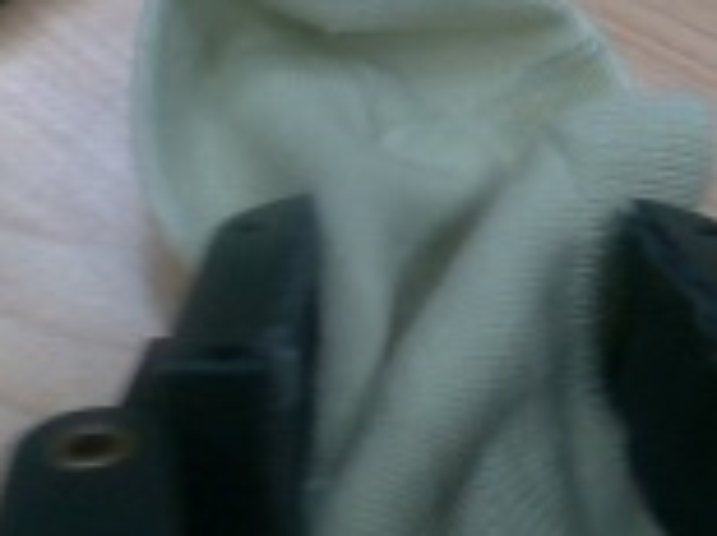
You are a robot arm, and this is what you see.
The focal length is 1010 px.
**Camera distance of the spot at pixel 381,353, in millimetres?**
Around 94 millimetres.

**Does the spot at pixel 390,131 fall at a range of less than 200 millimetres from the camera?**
yes

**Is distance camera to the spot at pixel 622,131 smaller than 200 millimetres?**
yes

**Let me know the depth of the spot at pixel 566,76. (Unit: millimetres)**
It's roughly 109 millimetres from the lens.

